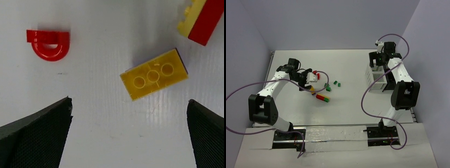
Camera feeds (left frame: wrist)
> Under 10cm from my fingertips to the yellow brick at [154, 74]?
Yes.
